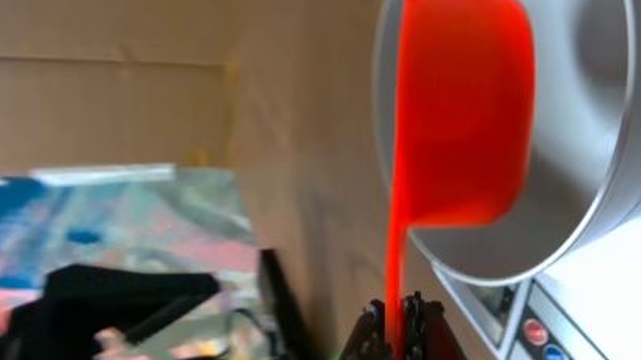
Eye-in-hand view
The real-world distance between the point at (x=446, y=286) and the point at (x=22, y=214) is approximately 95 cm.
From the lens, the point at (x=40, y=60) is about 86 cm away.
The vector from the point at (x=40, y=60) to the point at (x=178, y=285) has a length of 71 cm.
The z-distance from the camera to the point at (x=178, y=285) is 30 cm.
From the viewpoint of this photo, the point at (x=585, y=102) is 16 cm away.
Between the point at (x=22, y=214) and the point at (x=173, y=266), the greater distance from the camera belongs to the point at (x=173, y=266).
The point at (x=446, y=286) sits 29 cm from the camera.
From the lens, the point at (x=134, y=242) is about 111 cm away.
